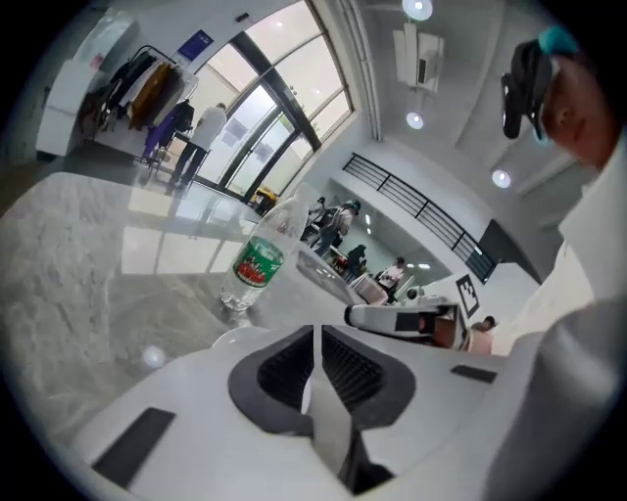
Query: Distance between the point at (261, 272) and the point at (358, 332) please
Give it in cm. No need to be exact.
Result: 16 centimetres
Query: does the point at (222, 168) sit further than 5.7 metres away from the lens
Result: nope
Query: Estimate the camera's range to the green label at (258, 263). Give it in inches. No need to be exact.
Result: 8 inches
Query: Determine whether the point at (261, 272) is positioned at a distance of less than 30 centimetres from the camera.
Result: yep
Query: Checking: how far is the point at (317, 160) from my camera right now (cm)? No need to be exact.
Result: 377 centimetres
